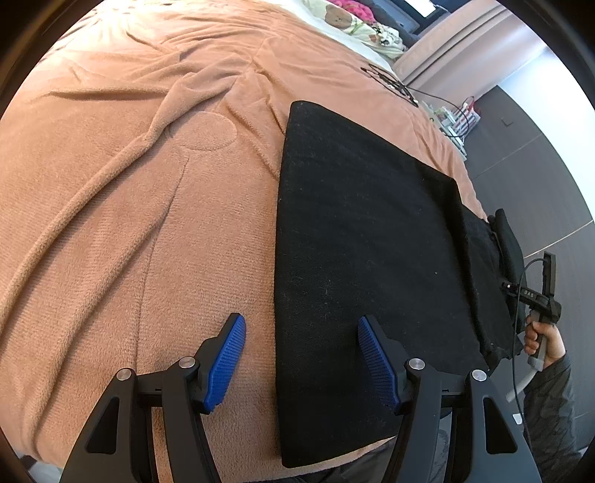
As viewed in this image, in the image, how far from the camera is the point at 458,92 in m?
1.060

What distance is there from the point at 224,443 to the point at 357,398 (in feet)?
0.270

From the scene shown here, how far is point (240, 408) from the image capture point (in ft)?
0.340

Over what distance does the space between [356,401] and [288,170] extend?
16.9 centimetres

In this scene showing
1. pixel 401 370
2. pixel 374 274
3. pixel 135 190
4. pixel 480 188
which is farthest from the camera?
pixel 480 188

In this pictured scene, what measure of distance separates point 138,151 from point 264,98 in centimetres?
16.7

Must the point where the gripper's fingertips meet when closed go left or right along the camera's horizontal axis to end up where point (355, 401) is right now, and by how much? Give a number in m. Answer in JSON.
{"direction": "right", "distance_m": 0.034}

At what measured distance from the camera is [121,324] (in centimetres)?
8.9

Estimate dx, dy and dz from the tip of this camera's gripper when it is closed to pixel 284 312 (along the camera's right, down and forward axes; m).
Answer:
(-0.008, -0.003, -0.005)

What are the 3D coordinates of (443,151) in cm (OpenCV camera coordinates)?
(39.4, -28.6, 49.7)

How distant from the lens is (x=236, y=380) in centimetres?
11.0

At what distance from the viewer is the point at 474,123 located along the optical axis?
3.825 ft

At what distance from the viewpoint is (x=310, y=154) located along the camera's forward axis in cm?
18.4

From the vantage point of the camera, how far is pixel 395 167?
0.247 m

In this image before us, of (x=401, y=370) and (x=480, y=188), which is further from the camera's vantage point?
(x=480, y=188)

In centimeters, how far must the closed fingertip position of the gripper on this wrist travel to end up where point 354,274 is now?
4.9

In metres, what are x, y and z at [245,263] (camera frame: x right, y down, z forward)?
(-0.033, 0.005, 0.142)

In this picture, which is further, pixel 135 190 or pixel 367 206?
pixel 367 206

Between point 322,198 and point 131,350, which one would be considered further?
point 322,198

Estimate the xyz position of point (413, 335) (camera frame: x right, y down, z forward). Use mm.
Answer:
(90, 63, 159)

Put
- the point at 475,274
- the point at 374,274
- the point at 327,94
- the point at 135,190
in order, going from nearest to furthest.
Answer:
the point at 135,190 → the point at 374,274 → the point at 475,274 → the point at 327,94

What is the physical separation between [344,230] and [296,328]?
0.081 metres

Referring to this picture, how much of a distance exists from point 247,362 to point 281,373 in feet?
0.068

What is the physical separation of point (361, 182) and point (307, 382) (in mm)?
171

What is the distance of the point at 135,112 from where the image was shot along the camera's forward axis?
0.134m

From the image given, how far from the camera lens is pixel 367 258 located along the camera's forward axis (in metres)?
0.165

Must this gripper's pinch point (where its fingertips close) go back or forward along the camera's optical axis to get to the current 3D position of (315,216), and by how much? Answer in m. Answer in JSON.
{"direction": "forward", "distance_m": 0.031}
